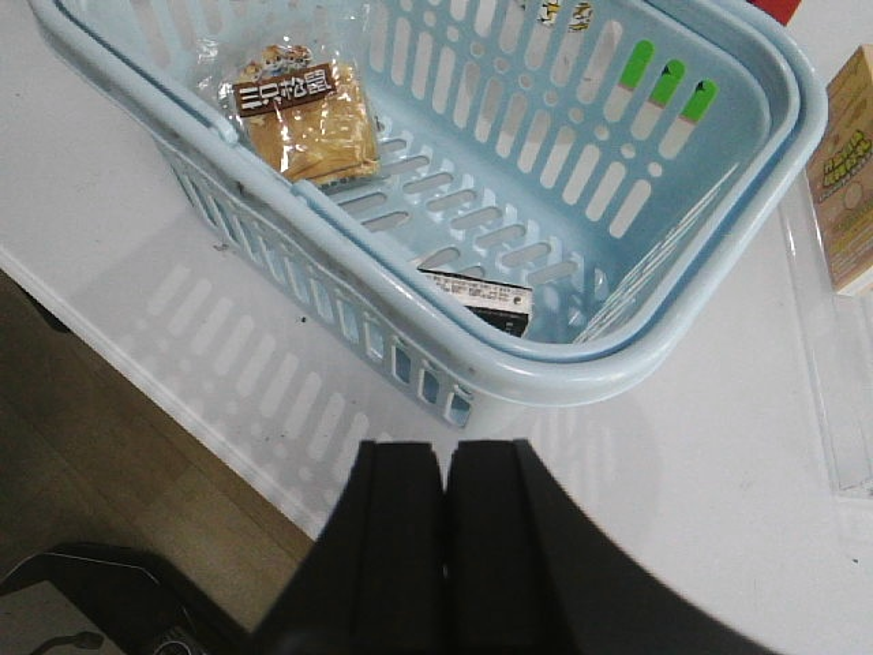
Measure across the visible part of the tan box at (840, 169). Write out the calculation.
Actual span ≈ 16.3 cm
Edges: (840, 70), (840, 292)
Apparent span = 292 - 70 = 222 px
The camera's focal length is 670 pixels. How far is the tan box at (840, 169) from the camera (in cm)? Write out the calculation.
Distance from the camera = focal length * actual span / apparent span = 670 * 16.3 / 222 = 49.2 cm
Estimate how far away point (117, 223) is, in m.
0.444
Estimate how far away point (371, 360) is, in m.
0.399
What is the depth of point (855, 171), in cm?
45.9
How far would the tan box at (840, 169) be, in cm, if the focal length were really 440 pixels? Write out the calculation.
Distance from the camera = focal length * actual span / apparent span = 440 * 16.3 / 222 = 32.3 cm
